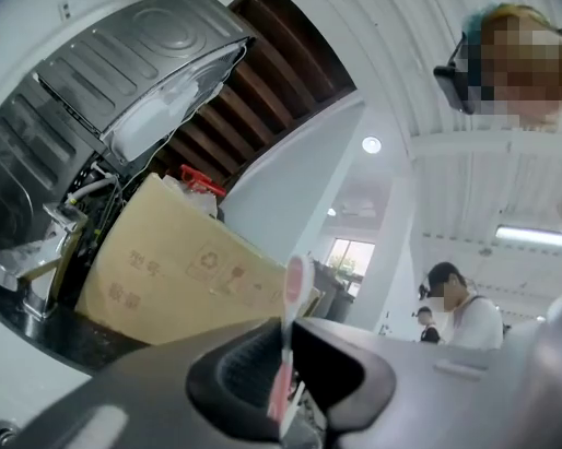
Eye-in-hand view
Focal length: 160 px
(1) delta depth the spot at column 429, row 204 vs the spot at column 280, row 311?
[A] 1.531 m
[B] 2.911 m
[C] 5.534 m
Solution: [A] 1.531 m
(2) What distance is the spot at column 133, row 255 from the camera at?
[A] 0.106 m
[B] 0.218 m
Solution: [B] 0.218 m
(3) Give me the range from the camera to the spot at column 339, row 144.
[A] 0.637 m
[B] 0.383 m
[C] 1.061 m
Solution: [C] 1.061 m
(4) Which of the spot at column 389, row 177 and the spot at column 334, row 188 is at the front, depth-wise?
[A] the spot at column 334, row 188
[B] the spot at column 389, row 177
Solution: [A] the spot at column 334, row 188
